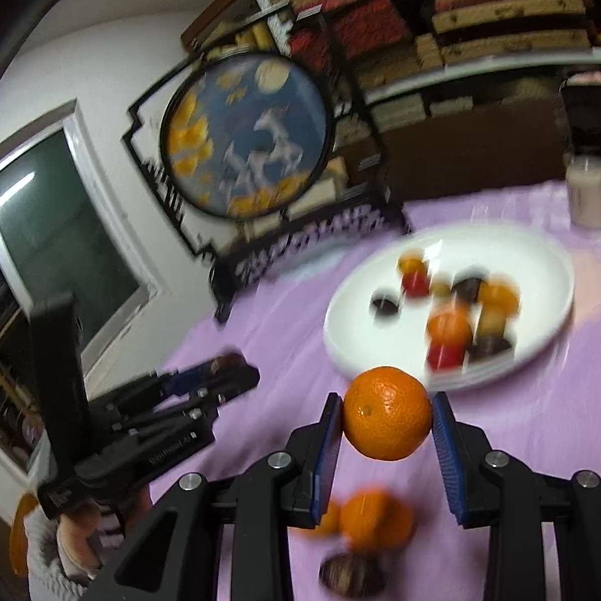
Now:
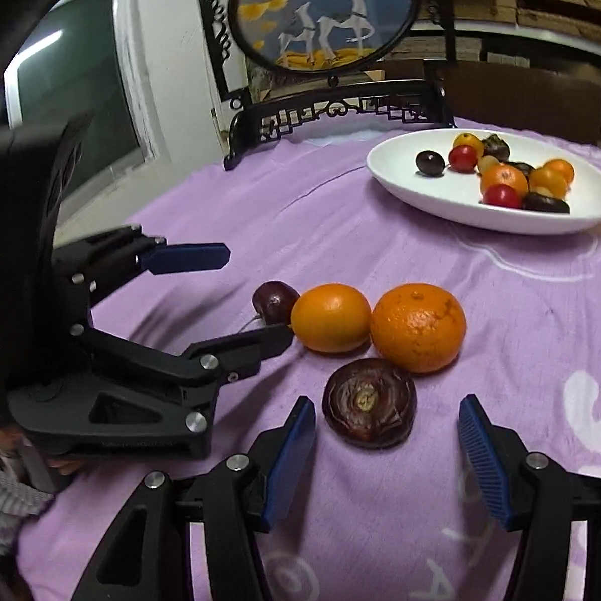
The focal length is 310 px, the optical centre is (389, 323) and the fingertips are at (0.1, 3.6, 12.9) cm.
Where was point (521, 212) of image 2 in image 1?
[465, 369]
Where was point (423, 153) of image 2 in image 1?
[374, 302]
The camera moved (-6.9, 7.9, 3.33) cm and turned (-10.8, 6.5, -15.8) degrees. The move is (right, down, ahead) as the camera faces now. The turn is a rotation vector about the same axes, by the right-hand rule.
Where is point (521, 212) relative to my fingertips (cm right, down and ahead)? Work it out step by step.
Match in image 1: (465, 369)
Lens distortion: too large to triangulate
Depth by eye ≈ 18.1 cm
Right of the camera ≈ 8.7 cm
Down from the camera ≈ -7.3 cm
Offset = (right, down, depth) - fingertips = (8.7, -7.3, 18.1) - (0.1, 3.6, 12.9) = (8.6, -10.9, 5.2) cm
Between the fingers? no
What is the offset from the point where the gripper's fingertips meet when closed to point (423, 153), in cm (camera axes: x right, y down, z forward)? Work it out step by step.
Match in image 1: (374, 302)
Lens distortion: too large to triangulate
Depth by eye ≈ 28.0 cm
Right of the camera ≈ 3.5 cm
Down from the camera ≈ -17.3 cm
Offset = (right, down, depth) - fingertips = (3.5, -17.3, 28.0) - (0.1, 3.6, 12.9) = (3.4, -20.9, 15.1) cm
Between the fingers? no
